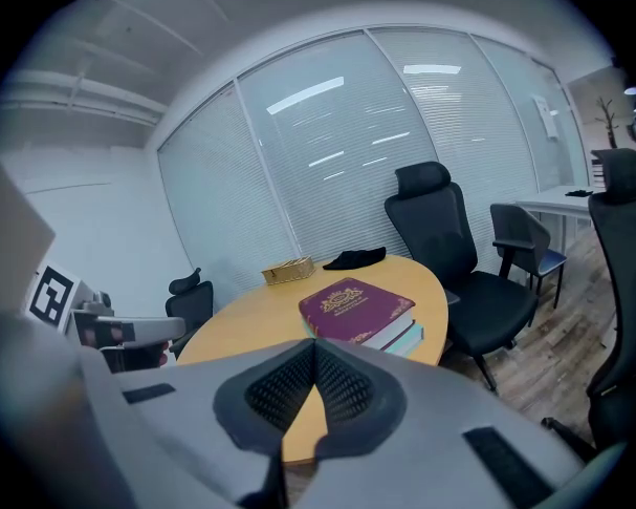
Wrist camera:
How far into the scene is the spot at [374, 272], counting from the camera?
22.9 in
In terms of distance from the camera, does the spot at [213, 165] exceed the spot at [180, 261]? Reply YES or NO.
NO
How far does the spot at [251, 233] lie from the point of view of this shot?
42.5 in
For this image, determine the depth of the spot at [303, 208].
38.4 in
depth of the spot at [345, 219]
37.4 in
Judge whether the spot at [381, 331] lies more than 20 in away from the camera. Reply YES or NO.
NO
